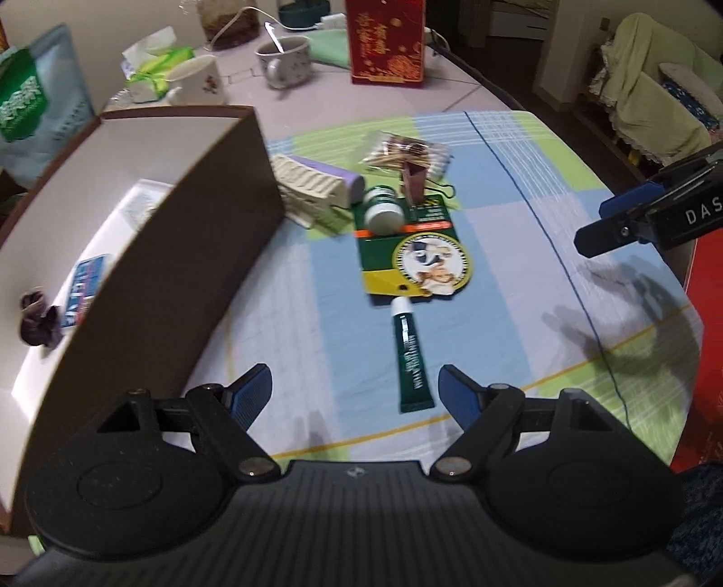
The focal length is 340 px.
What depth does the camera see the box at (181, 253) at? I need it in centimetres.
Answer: 19.6cm
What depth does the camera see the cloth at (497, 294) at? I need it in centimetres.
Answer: 25.8cm
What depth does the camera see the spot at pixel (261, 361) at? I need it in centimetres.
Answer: 24.4cm
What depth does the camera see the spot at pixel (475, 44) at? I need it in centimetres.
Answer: 216.1cm
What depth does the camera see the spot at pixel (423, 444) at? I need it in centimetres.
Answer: 20.7cm
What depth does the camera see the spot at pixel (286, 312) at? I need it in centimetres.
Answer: 26.2cm
